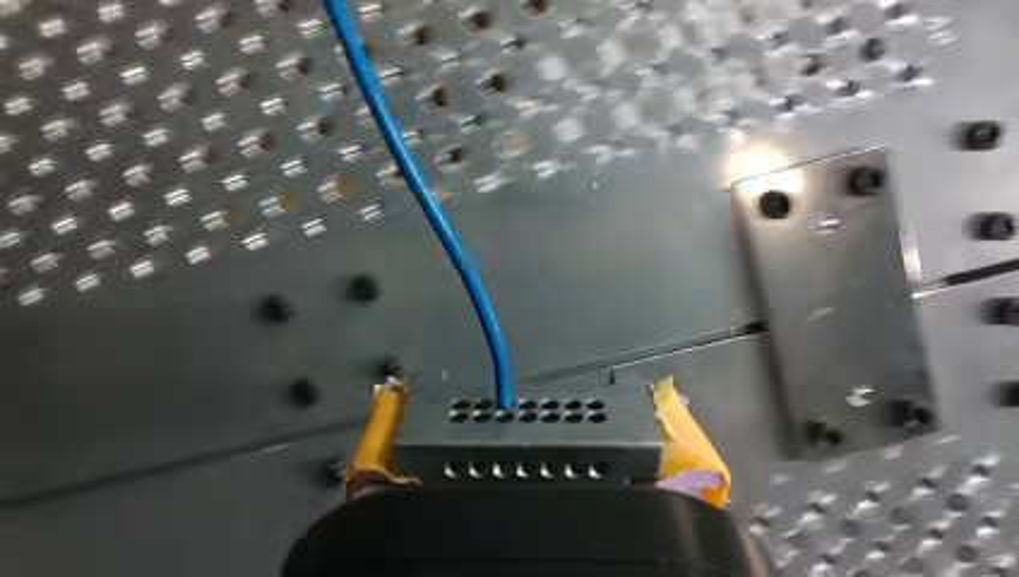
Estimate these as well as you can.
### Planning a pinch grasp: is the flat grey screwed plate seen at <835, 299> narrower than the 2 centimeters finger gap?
nope

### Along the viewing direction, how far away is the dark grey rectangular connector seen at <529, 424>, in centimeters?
11.4 centimeters

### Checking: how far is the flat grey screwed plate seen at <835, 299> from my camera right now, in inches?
9.5 inches

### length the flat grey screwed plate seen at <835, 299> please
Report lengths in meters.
0.100 meters

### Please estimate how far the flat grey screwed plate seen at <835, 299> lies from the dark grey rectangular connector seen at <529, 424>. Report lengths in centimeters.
16.7 centimeters

